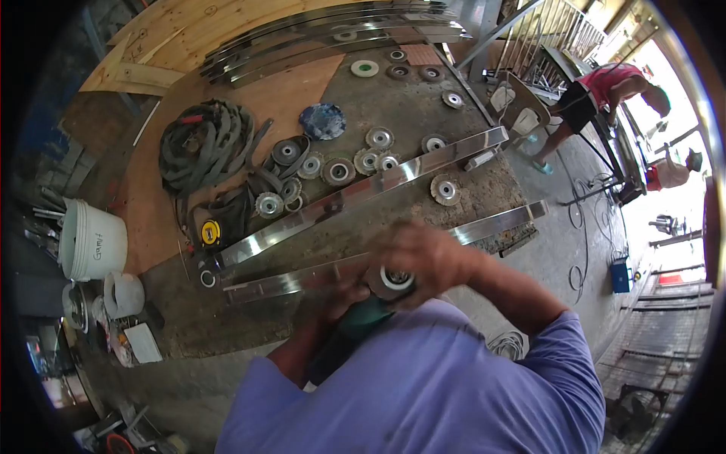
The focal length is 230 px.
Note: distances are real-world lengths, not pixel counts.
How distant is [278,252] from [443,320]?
0.447 metres

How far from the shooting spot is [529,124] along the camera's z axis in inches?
46.13

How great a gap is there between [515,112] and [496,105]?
27.3 cm

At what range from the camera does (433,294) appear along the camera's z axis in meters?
0.301

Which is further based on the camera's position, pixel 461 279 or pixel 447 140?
pixel 447 140

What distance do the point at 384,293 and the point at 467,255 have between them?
0.427ft

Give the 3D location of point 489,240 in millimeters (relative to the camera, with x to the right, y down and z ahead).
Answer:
(354, 27, 614)

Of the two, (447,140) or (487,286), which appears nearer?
(487,286)

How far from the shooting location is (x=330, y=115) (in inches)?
25.18

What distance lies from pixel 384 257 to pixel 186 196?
0.665 m

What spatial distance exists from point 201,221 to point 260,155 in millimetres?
269

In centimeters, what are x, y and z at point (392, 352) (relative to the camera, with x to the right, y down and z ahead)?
(3.1, 15.2, 26.2)

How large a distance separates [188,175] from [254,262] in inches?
13.09

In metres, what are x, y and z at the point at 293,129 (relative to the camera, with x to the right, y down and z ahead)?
(-0.224, -0.308, 0.634)

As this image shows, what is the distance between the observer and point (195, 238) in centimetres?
57.0

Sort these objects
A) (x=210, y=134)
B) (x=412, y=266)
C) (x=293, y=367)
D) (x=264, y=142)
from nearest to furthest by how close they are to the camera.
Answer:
1. (x=412, y=266)
2. (x=293, y=367)
3. (x=210, y=134)
4. (x=264, y=142)

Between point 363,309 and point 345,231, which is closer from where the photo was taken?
point 363,309

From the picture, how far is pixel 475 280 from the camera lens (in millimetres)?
303

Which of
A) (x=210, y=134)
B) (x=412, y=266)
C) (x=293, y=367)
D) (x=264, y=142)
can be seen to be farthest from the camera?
(x=264, y=142)

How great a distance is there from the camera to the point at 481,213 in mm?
631

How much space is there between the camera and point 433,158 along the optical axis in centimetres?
234.5

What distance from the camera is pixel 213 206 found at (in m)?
0.548

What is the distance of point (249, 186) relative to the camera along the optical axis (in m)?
0.557
